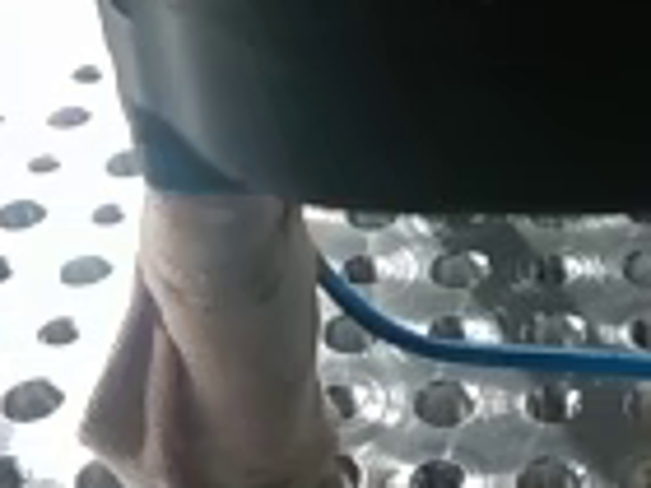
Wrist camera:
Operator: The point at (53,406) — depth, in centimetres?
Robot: approx. 19.6 cm
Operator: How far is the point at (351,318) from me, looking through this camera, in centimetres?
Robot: approx. 19.7 cm
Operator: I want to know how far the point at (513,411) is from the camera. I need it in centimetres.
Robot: approx. 18.4 cm
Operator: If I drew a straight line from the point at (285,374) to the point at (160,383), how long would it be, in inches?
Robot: approx. 0.5 in
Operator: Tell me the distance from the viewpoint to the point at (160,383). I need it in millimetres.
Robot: approx. 147 mm
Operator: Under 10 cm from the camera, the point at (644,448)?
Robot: no
